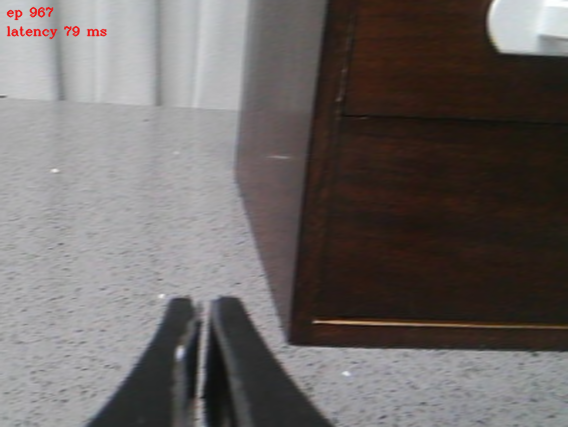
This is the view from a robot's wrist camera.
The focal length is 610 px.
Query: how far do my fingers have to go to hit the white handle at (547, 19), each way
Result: right 5.5in, up 1.6in, forward 6.0in
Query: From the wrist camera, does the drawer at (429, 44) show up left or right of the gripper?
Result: right
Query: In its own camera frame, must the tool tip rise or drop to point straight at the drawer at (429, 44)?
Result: up
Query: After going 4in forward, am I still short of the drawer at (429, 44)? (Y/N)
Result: Y
